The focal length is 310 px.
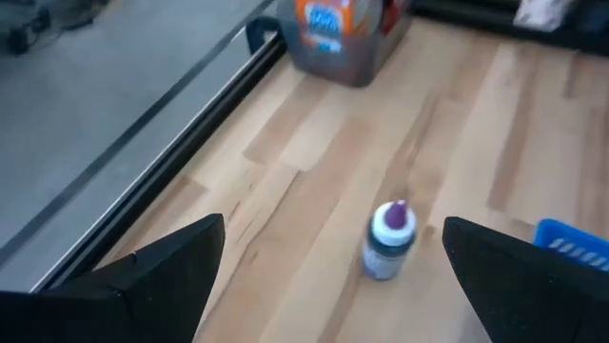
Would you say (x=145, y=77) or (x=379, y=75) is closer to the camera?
(x=379, y=75)

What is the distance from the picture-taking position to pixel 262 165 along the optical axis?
35.8cm

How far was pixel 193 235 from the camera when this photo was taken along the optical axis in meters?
0.086

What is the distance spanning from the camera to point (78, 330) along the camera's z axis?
4.8 cm

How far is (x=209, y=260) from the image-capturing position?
0.308 ft

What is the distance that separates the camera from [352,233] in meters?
0.304

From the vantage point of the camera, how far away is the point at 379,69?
0.415 meters

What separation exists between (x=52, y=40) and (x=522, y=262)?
292.9cm

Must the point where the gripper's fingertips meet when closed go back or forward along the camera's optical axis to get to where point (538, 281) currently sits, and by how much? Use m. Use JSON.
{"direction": "back", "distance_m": 0.041}

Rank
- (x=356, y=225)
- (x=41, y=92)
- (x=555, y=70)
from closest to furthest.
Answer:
(x=356, y=225)
(x=555, y=70)
(x=41, y=92)

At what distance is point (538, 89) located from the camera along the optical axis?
378 millimetres

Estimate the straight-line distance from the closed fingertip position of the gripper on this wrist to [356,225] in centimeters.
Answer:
20.5

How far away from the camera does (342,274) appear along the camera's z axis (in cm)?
28.4

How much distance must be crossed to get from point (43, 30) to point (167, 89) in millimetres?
1301

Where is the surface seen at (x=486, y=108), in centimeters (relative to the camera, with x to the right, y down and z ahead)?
(21.8, -8.0, 37.1)

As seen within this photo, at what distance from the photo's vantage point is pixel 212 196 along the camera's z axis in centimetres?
34.1

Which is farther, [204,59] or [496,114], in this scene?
[204,59]

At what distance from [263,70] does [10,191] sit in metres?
1.728

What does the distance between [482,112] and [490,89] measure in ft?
0.144

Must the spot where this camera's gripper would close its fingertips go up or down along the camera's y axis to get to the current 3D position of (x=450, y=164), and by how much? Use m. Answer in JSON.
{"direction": "up", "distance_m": 0.030}

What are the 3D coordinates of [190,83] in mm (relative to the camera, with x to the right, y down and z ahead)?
(-666, -519, 1757)

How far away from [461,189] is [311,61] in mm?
239

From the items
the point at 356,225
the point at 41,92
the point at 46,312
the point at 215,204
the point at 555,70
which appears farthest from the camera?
the point at 41,92

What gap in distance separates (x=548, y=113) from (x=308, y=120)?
0.927 feet

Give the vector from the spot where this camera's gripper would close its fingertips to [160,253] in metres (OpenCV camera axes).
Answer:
(-0.046, 0.000, -0.035)

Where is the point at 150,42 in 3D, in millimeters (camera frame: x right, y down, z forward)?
(-1032, -869, 2018)

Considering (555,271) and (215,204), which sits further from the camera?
(215,204)
